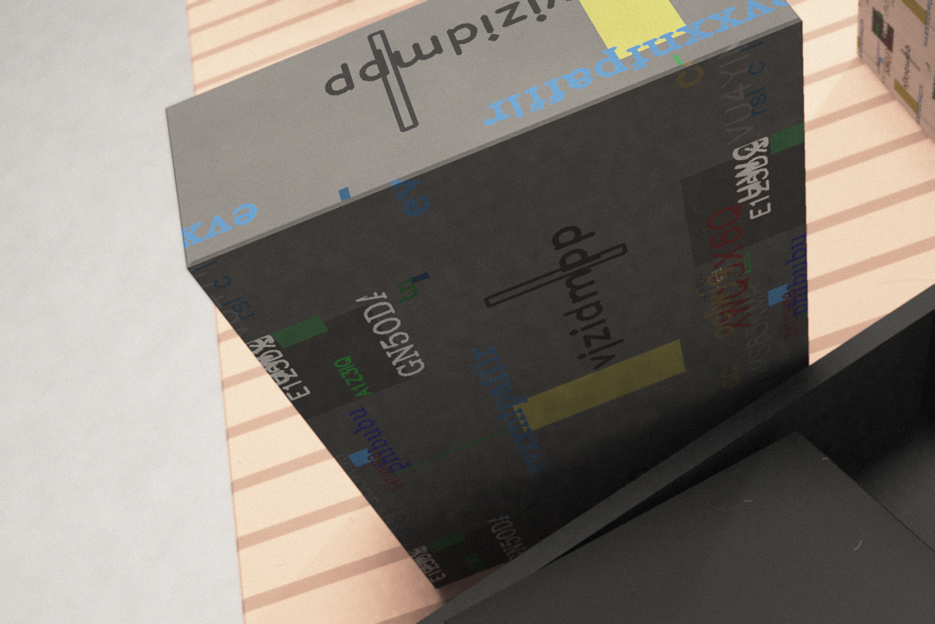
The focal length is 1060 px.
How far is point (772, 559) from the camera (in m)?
0.319
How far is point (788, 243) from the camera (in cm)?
32.5
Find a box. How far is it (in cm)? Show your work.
Pixel: (510, 248)
Edge pixels: (262, 365), (804, 142)
Size in pixels = sqrt((804 - 262)^2 + (365 - 142)^2) = 586 px
Actual size: about 16.4 cm
Distance = focal length * actual size / size in pixels = 1060 * 16.4 / 586 = 29.7 cm
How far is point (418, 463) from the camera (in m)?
0.362
